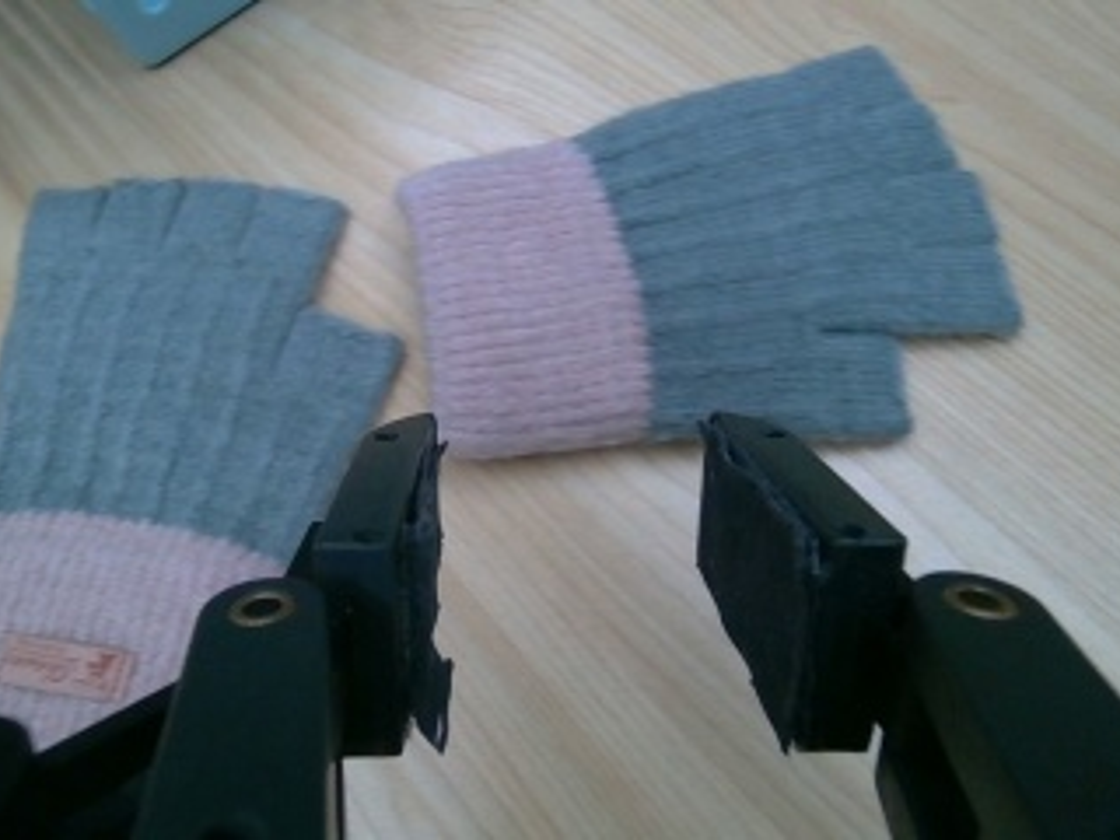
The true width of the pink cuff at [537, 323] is 2 inches.
